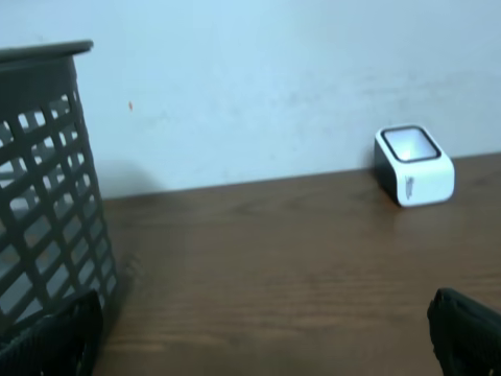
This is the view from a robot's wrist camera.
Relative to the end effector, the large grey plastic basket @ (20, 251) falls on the left.
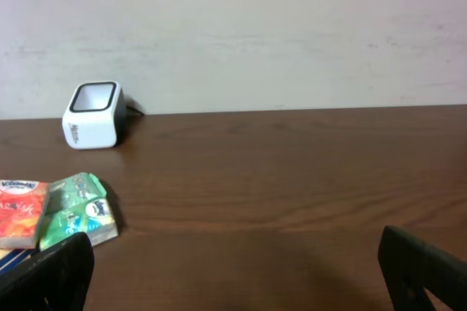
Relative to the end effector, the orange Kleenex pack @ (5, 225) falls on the left.
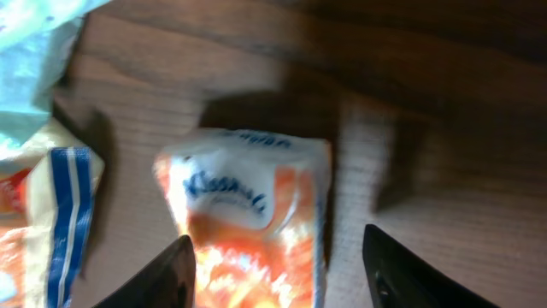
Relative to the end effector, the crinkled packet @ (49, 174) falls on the left.
